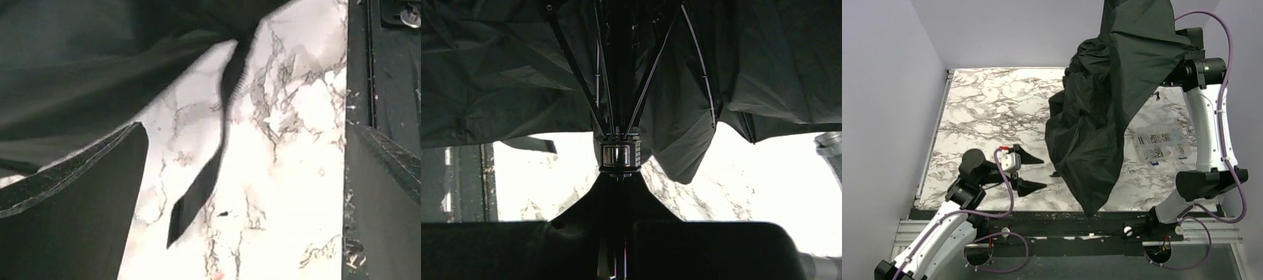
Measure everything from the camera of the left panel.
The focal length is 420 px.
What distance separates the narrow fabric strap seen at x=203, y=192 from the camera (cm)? 35.7 cm.
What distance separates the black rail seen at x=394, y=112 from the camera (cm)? 40.6 cm.
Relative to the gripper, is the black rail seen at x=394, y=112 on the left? No.
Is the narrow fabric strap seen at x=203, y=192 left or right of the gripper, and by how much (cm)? Left by 4.7 cm.
